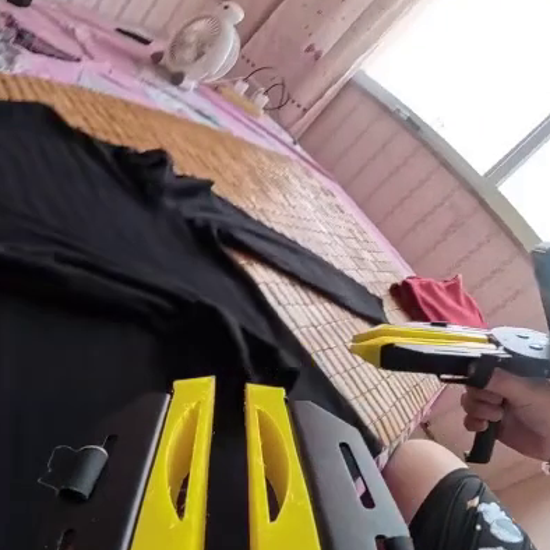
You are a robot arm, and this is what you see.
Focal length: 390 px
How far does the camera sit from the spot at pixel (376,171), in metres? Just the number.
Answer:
1.924
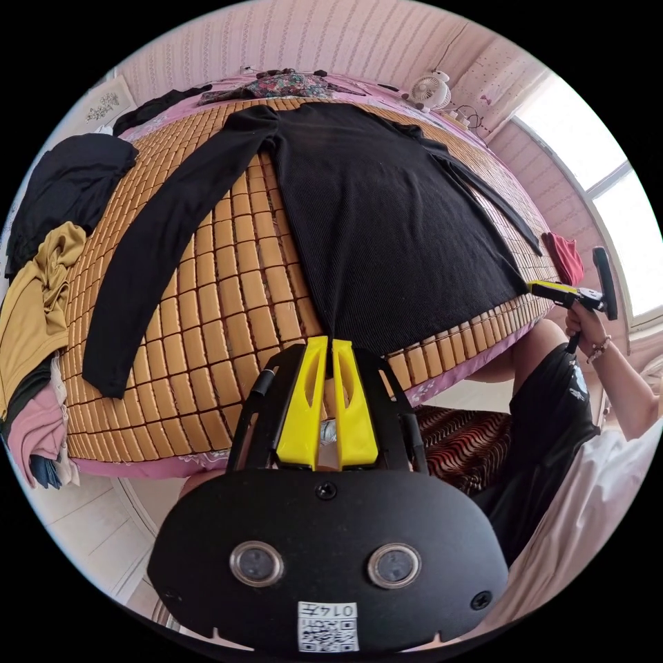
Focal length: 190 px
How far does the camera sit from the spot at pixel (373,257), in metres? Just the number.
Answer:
0.205
